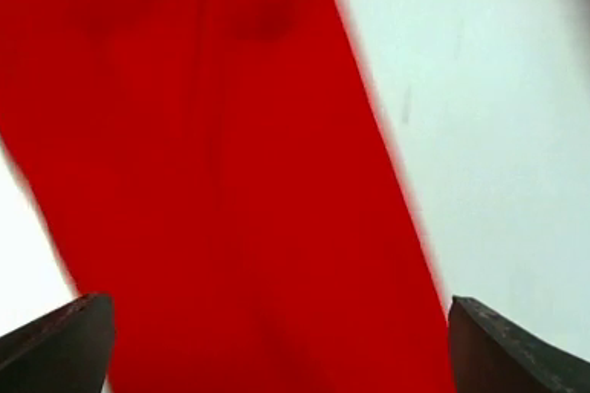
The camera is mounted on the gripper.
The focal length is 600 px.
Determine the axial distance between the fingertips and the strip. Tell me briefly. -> Roughly 151 mm.
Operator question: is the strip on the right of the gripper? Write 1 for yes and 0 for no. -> 0
